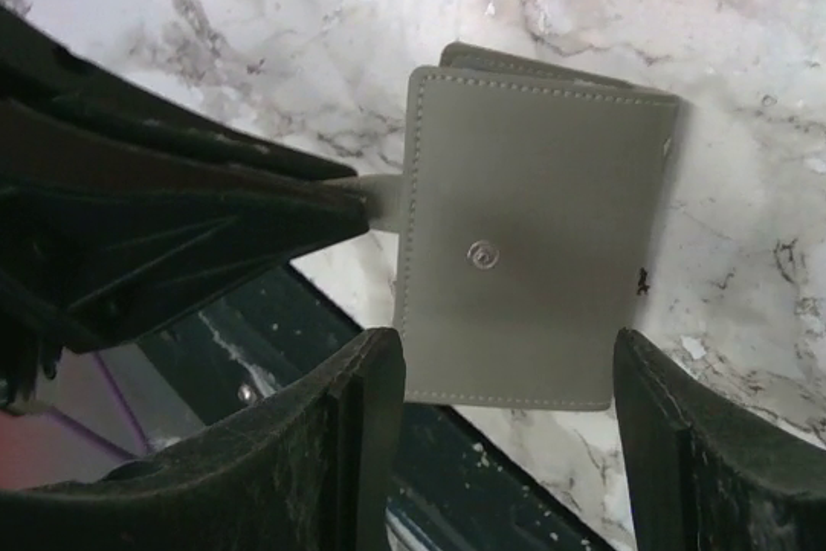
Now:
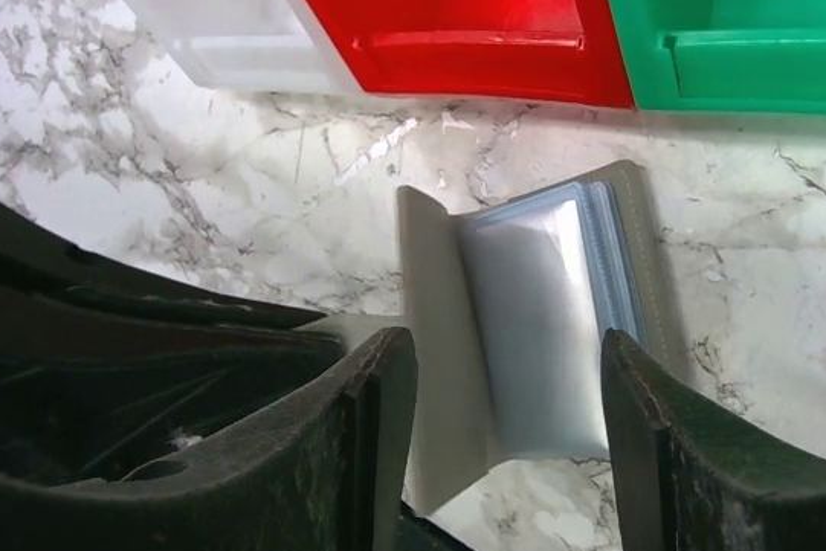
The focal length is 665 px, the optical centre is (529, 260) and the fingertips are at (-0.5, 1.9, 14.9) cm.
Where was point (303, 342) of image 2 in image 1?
[324, 196]
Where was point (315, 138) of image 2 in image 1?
out of view
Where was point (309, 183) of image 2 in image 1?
out of view
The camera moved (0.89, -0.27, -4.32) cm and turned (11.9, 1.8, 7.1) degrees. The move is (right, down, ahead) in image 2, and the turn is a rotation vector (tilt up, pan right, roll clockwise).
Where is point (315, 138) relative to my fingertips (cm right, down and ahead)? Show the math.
Same point in image 1: out of view, so can't triangulate
Depth ≈ 33.6 cm
Right of the camera = (x − centre x) × depth ÷ focal length = (315 − 529) × 33.6 ÷ 665 = -10.8 cm
Down from the camera = (y − centre y) × depth ÷ focal length = (138 − 260) × 33.6 ÷ 665 = -6.2 cm
From the fingertips = (right, down, depth) − fingertips = (-10.8, -6.2, 33.6) − (-0.5, 1.9, 14.9) = (-10.3, -8.1, 18.7) cm
Between the fingers? no
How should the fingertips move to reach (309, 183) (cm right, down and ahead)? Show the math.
Same point in image 1: out of view, so can't triangulate
Depth ≈ 33.8 cm
Right of the camera = (x − centre x) × depth ÷ focal length = (309 − 529) × 33.8 ÷ 665 = -11.2 cm
Down from the camera = (y − centre y) × depth ÷ focal length = (183 − 260) × 33.8 ÷ 665 = -3.9 cm
From the fingertips = (right, down, depth) − fingertips = (-11.2, -3.9, 33.8) − (-0.5, 1.9, 14.9) = (-10.7, -5.8, 18.9) cm
Between the fingers? no
